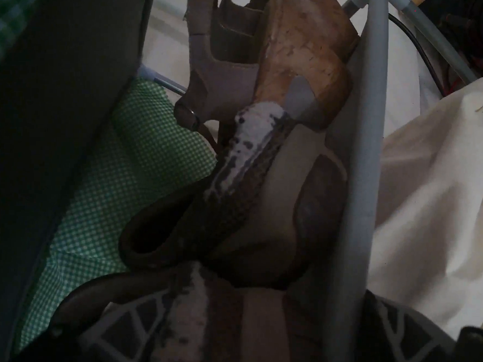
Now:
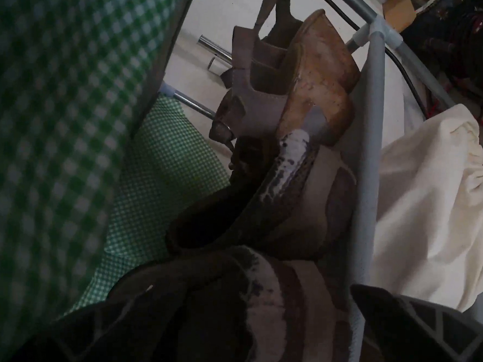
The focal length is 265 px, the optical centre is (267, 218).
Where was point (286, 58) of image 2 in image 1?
[262, 19]
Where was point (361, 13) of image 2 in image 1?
out of view
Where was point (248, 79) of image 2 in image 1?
[207, 46]
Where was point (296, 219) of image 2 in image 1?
[255, 232]
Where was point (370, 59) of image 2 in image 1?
[370, 19]
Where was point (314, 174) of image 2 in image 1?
[279, 168]
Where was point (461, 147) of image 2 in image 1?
out of view
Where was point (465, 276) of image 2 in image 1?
out of view
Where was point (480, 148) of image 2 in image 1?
out of view
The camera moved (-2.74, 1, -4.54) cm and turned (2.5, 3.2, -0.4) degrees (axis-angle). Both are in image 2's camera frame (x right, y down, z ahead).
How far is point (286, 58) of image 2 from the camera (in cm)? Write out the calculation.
Match in image 1: (262, 19)
Lens distortion: too large to triangulate
Depth by eye ≈ 21.1 cm
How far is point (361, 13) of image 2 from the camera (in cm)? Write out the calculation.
Match in image 1: out of view, so can't triangulate
Depth by eye ≈ 22.6 cm
